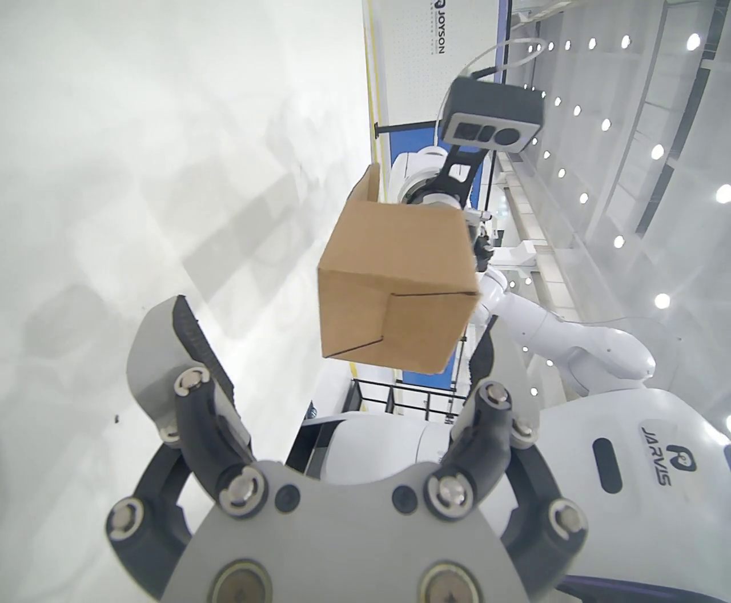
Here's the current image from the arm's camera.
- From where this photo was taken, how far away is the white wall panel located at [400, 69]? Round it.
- 232 cm
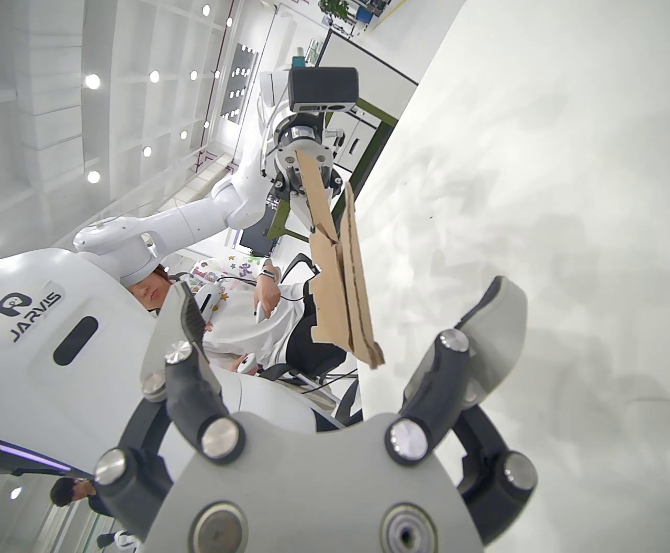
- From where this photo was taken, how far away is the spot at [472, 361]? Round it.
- 8 cm
